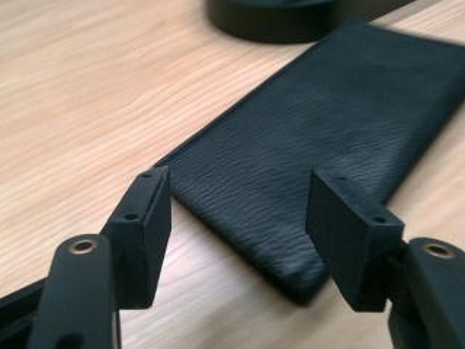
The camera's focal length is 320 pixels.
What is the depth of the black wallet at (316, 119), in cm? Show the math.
True span ~ 9.5 cm
Edges: (267, 81), (399, 184)
Span in pixels = sqrt((399 - 267)**2 + (184 - 81)**2) = 167 px
Distance from the camera = focal length * true span / span in pixels = 320 * 9.5 / 167 = 18.2 cm
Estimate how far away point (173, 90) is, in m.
0.22
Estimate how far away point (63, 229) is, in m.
0.16
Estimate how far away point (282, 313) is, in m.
0.12
